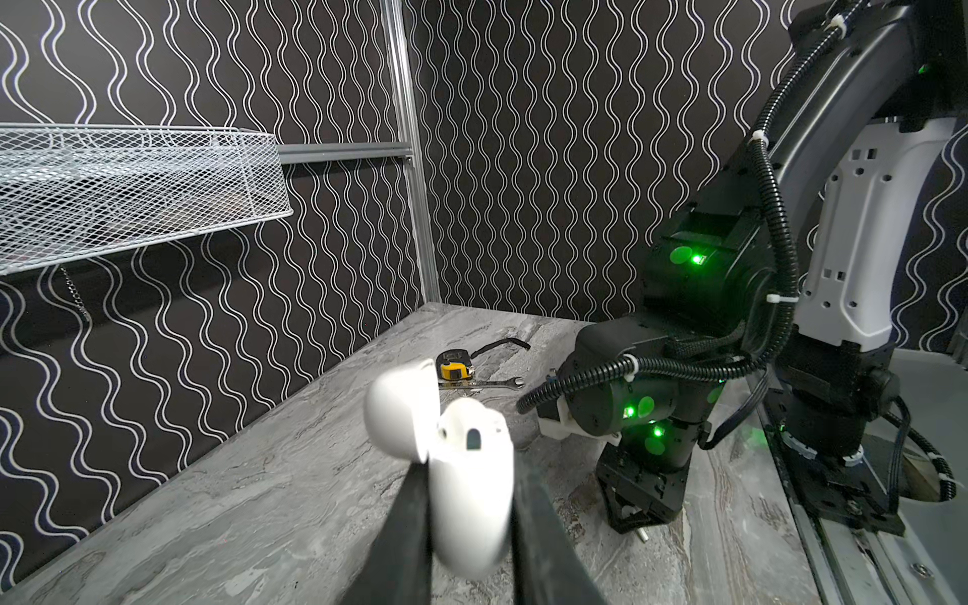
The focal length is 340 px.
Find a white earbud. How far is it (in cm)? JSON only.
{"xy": [472, 450], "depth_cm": 7.3}
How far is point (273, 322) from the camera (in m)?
0.637
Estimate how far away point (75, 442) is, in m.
0.421
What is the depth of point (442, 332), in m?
0.815
